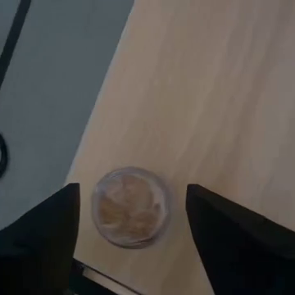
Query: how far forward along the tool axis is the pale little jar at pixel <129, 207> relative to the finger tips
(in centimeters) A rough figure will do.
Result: 5 centimeters ahead.
